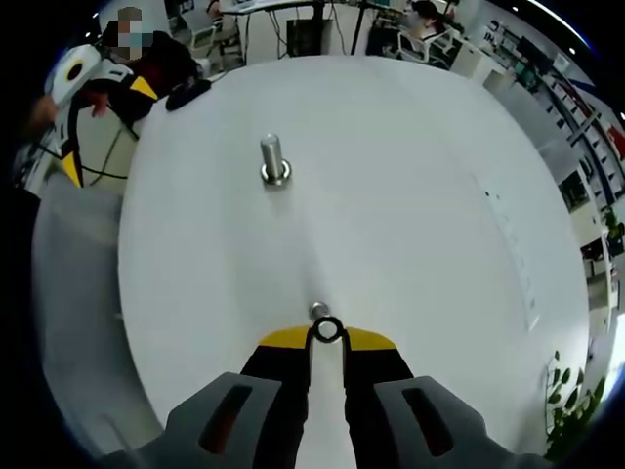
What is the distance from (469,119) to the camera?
34.1 centimetres

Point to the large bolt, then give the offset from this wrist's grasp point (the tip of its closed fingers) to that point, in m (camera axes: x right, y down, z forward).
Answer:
[274, 161], offset (-0.049, -0.140, 0.070)

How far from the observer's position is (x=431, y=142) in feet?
0.939

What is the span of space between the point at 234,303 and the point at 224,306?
0.013m

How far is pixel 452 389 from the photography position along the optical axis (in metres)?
0.166

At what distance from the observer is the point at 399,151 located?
269mm

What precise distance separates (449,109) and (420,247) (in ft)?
1.243

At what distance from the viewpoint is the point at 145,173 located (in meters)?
0.237

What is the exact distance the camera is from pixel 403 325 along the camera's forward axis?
193mm

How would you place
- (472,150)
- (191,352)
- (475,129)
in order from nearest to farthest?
(191,352)
(472,150)
(475,129)

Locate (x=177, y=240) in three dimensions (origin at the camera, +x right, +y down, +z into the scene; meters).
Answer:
(-0.170, 0.001, 0.207)

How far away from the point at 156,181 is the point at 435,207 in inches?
15.73

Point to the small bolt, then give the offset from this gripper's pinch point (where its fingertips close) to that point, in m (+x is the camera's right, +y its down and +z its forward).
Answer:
(319,311), offset (-0.003, 0.007, 0.066)

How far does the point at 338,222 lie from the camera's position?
0.740 ft

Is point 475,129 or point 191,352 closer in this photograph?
point 191,352

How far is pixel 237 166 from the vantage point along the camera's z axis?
0.243 meters

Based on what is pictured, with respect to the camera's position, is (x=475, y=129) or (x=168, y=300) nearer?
(x=168, y=300)

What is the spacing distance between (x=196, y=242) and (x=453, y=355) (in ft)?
1.084

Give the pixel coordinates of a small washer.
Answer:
(337, 331)

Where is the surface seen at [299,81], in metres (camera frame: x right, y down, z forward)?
(-0.039, -0.310, 0.320)
